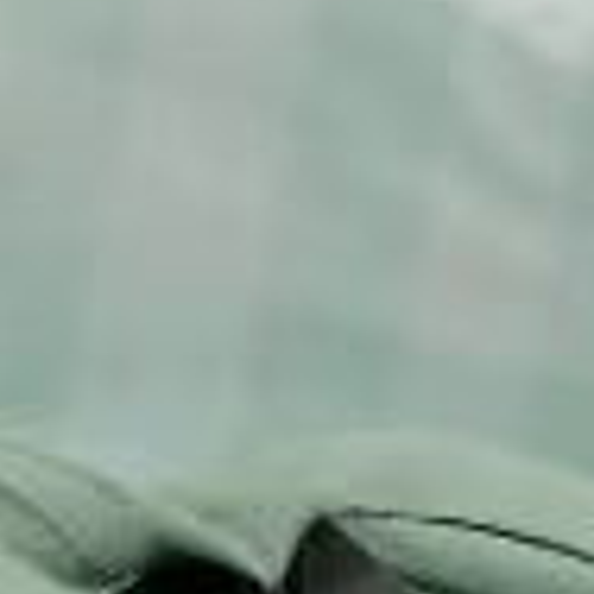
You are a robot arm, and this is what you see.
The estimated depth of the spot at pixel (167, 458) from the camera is 32.3cm.
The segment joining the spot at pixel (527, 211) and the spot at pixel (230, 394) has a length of 9.5cm.
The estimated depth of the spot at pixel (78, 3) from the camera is 32.3cm.
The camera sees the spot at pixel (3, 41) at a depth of 31.5cm.
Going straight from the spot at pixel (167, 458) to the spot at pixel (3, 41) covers 9.4cm.
